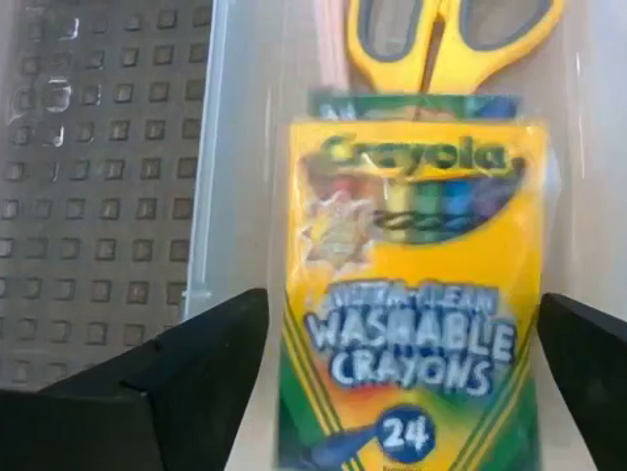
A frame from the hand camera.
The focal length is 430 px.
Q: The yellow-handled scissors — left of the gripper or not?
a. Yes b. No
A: b
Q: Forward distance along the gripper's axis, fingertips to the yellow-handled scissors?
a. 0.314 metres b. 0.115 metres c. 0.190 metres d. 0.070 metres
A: d
